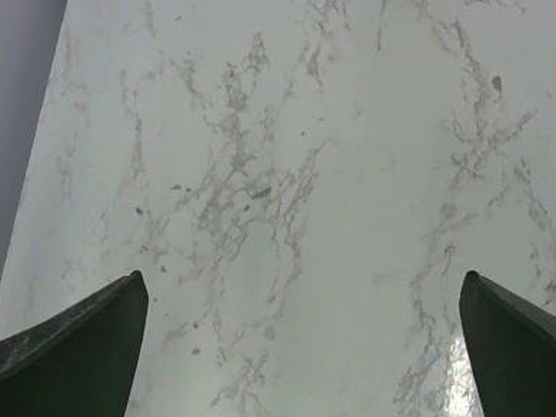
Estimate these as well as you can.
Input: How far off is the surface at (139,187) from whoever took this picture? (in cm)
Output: 67.5cm.
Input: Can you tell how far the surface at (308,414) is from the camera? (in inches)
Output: 18.2in.
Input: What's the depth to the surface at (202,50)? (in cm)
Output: 66.4cm.
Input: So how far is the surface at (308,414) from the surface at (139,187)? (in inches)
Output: 13.6in.
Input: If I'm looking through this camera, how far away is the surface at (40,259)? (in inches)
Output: 30.4in.
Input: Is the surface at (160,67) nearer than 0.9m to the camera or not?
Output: Yes.
